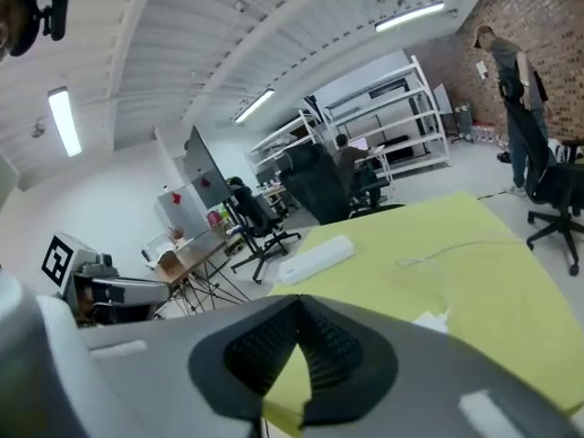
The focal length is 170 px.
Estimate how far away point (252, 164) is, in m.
4.282
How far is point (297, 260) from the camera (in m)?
0.488
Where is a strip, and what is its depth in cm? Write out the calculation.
Location: (317, 257)
Endpoints: (278, 276), (353, 243)
Apparent span = √((353 - 278)² + (276 - 243)²) = 82 px
Actual span ≈ 22.2 cm
Distance = focal length × actual span / apparent span = 170 × 22.2 / 82 = 46.0 cm
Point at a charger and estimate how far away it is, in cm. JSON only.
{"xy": [434, 323], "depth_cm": 16.8}
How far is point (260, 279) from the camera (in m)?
1.879
